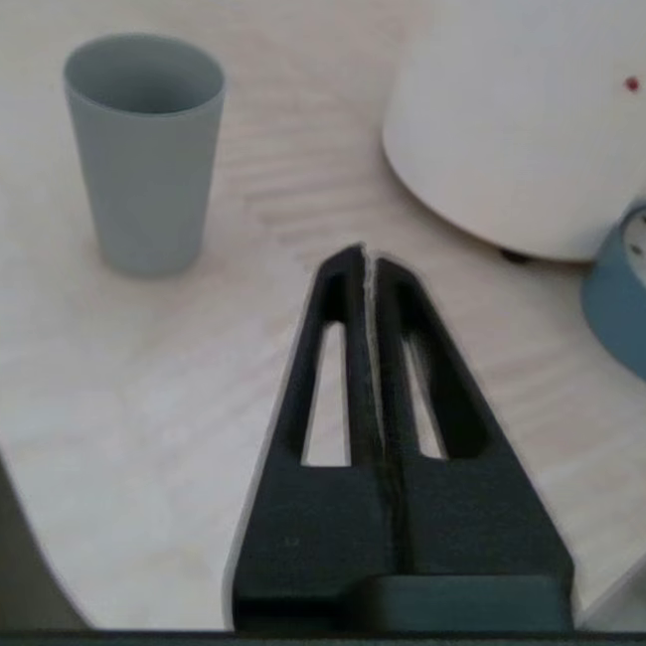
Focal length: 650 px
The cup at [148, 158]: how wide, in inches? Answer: 2.7 inches
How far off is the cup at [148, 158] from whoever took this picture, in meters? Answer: 0.311 meters
